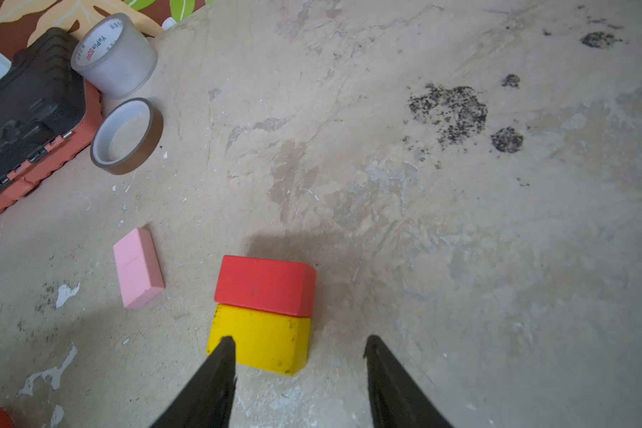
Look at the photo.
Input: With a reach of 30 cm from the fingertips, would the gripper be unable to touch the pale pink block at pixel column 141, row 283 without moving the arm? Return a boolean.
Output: false
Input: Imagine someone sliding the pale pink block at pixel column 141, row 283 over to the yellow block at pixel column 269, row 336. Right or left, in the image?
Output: right
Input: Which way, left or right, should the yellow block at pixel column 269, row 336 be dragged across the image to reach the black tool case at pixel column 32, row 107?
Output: left
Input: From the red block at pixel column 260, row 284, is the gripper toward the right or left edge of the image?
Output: right
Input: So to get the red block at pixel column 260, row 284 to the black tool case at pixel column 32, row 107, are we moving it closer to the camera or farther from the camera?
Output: farther
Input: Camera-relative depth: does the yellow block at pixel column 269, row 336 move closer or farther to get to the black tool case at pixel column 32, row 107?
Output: farther
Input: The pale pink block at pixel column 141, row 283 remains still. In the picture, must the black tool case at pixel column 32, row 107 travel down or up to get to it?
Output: down
